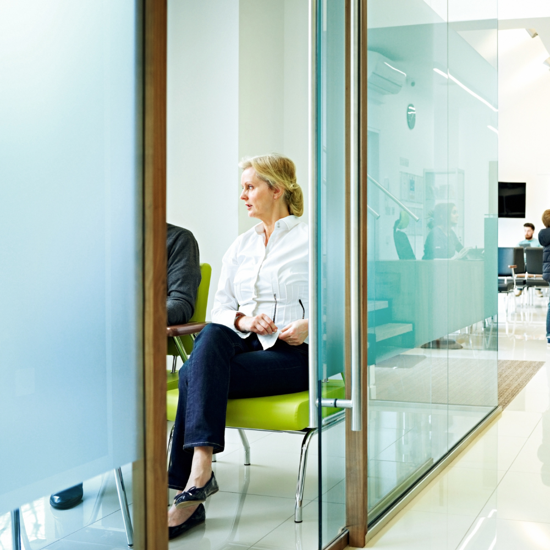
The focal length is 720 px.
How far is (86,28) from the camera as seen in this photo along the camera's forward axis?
1.11 m

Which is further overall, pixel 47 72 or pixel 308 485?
pixel 308 485

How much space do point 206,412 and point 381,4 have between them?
4.41ft

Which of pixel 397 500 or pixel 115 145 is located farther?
pixel 397 500

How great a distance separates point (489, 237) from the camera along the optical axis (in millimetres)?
3805

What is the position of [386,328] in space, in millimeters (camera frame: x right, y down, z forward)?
(366, 175, 2357)

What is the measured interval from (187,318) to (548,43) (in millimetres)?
6263

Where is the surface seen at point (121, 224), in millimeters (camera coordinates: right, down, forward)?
(-248, -82, 1163)

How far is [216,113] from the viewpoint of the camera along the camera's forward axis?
471 centimetres

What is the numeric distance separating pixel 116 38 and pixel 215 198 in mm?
3570

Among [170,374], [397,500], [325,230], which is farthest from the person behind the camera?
[170,374]

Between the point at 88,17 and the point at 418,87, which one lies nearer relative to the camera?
the point at 88,17

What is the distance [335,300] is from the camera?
2002 millimetres

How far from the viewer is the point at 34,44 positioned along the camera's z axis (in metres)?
1.03

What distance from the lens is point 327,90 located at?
193 centimetres

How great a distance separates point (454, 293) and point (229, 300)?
1.13 metres

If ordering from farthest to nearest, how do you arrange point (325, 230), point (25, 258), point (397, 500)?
point (397, 500) > point (325, 230) > point (25, 258)

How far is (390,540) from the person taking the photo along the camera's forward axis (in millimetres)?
2078

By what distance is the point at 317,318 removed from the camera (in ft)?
6.11

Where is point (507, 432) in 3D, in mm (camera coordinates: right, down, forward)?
(1121, 757, 3480)

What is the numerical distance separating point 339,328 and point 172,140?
3124 mm

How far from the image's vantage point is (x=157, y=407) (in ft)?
3.91

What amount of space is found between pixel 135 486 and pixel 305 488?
155cm
